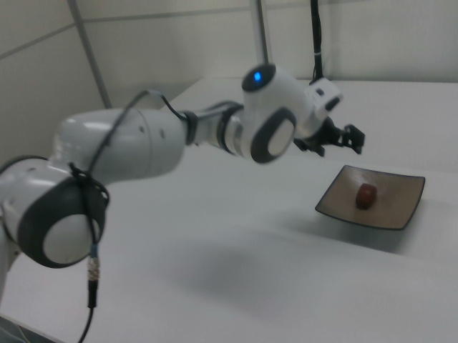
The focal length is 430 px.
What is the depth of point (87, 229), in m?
0.53
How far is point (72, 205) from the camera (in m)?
0.52
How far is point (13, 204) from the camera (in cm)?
54.2
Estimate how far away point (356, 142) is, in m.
0.92
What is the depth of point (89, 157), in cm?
56.7
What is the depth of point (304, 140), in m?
0.90
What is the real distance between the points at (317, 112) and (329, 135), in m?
0.08
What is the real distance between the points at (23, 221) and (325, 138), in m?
0.60
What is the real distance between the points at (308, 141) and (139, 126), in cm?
41.2
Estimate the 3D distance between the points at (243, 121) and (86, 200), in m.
0.34
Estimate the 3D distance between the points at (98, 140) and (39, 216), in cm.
12.3
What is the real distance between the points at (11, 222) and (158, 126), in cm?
22.8
